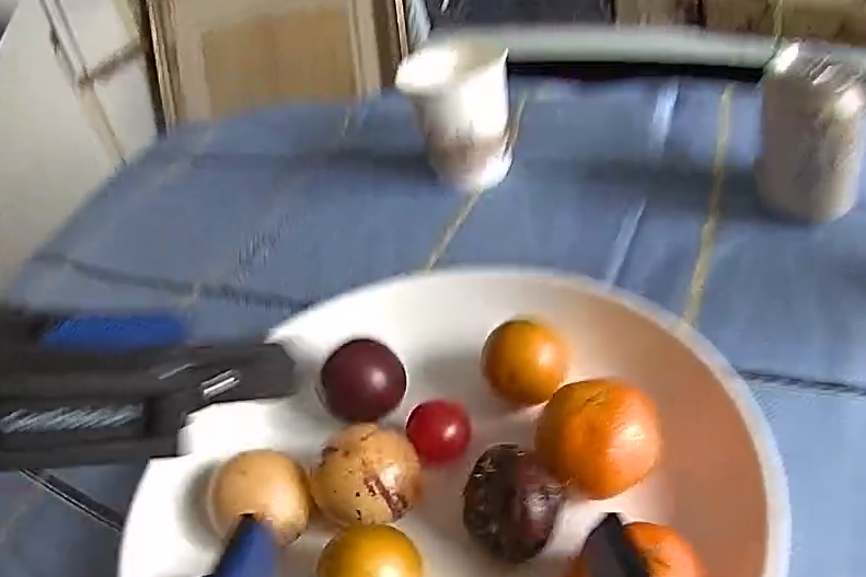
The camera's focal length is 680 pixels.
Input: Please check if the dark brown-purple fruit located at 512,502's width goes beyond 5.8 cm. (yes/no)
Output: No
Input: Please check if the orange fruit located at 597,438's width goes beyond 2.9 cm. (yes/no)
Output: Yes
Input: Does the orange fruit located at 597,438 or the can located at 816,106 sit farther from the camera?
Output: The more distant is the can.
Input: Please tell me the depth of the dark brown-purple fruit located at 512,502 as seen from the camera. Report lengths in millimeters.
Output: It's roughly 229 mm from the lens.
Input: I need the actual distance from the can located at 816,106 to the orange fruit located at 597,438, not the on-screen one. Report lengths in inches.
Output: Just about 9.0 in.
